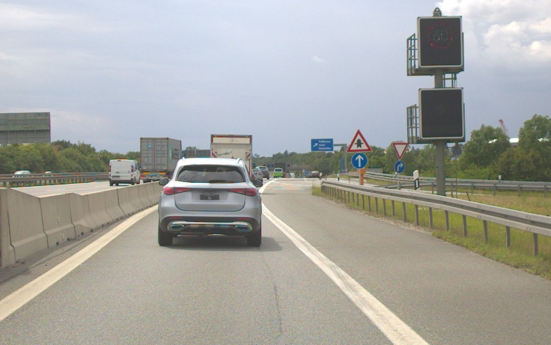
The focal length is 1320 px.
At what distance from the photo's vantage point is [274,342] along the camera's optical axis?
1123 centimetres

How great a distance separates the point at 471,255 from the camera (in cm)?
2215

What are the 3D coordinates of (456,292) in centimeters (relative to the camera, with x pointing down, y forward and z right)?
(145, 1608, 220)

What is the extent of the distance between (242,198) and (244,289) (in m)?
7.12

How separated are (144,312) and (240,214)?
9389mm

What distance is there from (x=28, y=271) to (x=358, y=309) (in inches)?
230

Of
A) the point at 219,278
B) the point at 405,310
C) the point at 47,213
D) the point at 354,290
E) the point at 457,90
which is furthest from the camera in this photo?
the point at 457,90

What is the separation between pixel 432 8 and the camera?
41.9m

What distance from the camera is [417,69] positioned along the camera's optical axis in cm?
4405

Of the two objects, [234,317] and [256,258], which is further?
[256,258]

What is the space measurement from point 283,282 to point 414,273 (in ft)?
8.69

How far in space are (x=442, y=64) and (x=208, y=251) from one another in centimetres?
2161

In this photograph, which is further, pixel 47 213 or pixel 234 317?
pixel 47 213

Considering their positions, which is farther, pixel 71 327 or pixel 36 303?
pixel 36 303

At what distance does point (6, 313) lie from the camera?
12993 mm

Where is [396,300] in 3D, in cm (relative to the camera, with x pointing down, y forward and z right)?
(143, 1483, 136)

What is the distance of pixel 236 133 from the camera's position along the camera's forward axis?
69263mm

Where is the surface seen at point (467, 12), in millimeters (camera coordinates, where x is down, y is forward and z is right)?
(-4992, 41704, 6056)

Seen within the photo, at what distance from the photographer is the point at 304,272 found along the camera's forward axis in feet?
60.2

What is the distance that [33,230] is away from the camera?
68.2 ft

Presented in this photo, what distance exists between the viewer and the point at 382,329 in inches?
479

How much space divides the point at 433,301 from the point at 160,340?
459cm

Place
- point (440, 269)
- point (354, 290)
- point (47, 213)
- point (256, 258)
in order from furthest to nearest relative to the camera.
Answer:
point (47, 213), point (256, 258), point (440, 269), point (354, 290)
